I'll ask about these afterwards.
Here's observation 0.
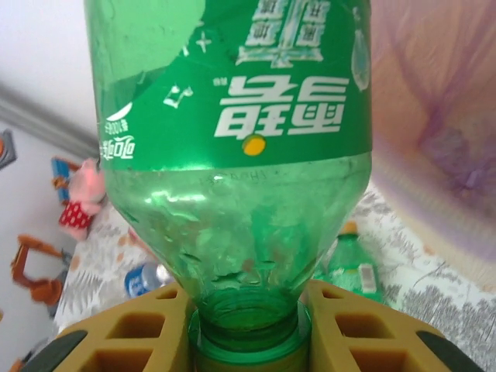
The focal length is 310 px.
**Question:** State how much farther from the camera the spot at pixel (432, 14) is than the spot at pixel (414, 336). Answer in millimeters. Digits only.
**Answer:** 164

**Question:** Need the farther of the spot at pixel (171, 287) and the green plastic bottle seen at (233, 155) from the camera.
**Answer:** spot at pixel (171, 287)

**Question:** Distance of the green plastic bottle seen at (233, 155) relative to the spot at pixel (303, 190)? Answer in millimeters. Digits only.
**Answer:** 16

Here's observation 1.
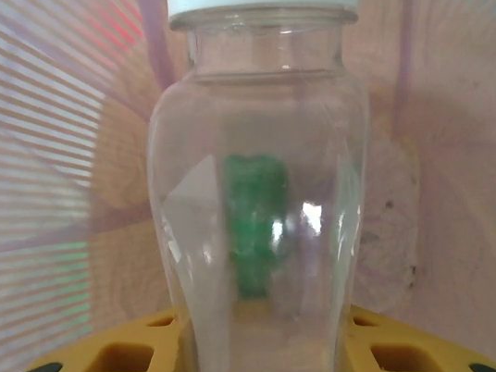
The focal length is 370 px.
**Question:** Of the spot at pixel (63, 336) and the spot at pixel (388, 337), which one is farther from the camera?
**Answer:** spot at pixel (63, 336)

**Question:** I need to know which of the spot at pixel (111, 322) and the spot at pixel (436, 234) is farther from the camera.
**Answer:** spot at pixel (436, 234)

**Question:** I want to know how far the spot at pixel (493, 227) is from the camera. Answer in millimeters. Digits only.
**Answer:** 207

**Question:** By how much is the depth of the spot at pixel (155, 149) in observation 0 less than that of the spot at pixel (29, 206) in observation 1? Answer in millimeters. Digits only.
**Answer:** 98

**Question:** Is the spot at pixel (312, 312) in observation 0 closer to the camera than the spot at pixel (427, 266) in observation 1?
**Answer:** yep

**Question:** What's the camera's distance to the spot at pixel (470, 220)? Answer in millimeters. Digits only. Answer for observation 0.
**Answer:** 369

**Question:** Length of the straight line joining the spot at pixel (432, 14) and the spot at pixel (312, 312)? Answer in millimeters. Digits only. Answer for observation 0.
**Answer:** 252

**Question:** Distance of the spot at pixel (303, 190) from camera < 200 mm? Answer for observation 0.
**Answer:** yep

